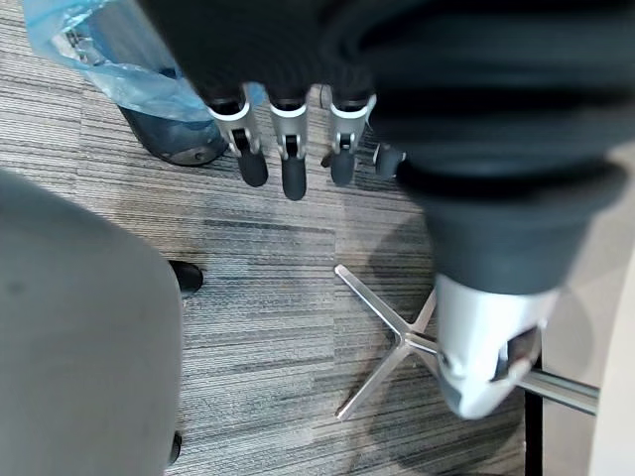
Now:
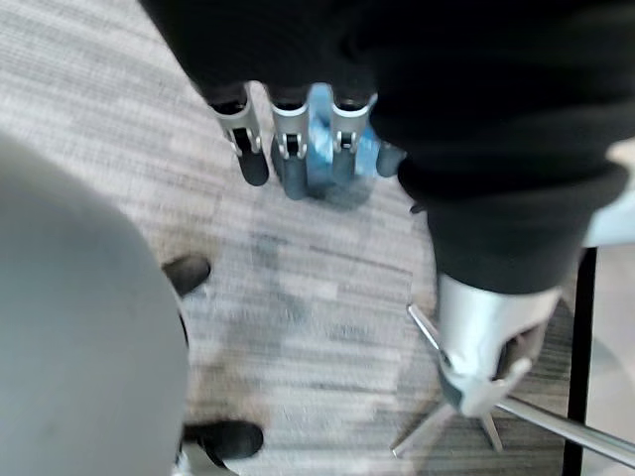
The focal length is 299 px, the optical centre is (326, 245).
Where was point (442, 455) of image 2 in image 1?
[393, 409]
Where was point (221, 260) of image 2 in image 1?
hidden
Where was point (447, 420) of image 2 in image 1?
[394, 374]
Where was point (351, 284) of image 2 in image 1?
[264, 254]
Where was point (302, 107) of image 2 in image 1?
on the gripper
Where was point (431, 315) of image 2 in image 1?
[361, 272]
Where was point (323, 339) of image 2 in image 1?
[240, 319]
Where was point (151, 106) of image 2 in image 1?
out of view
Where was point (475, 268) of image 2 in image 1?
on the gripper
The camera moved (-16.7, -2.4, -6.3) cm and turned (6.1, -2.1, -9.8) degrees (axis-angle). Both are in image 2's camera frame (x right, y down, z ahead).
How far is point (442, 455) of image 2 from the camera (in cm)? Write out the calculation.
In image 1: (393, 409)
Lens distortion: small
Corrected for the turn = (393, 409) rotated by (-6.1, 2.1, 9.8) degrees = (376, 466)
Parallax in x = 376 - 442 = -66 px
Pixels from centre = 376 - 326 = 50 px
Depth = (focal length * move right - pixels from centre * move ahead) / parallax = (299 * (-16.7) - 50 * (-6.3)) / (-66) = (-4993.3 - (-315)) / (-66) = -4678.3 / (-66) = 70.9 cm
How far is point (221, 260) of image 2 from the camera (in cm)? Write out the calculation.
In image 1: hidden, so can't triangulate
Depth by eye ≈ 56.7 cm
